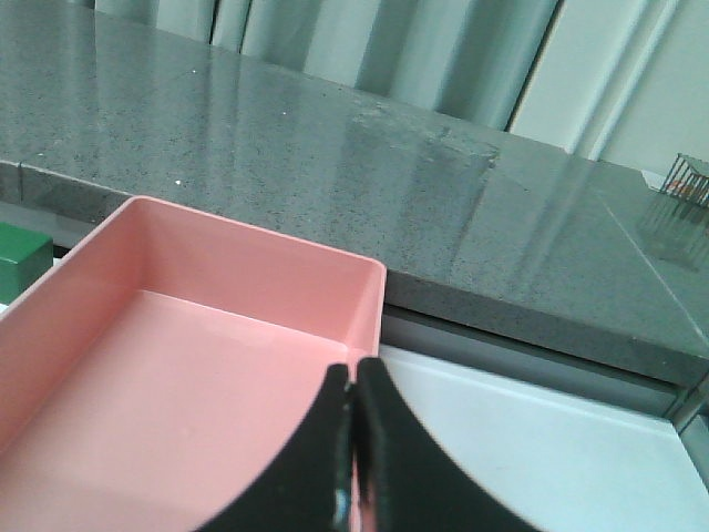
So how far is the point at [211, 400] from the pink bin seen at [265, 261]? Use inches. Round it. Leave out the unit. 5
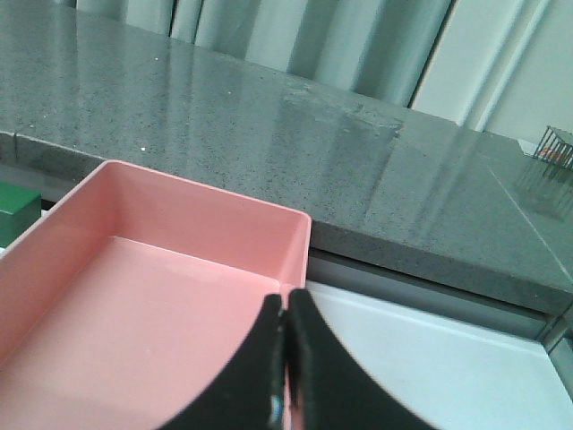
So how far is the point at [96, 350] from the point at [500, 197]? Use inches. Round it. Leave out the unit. 26
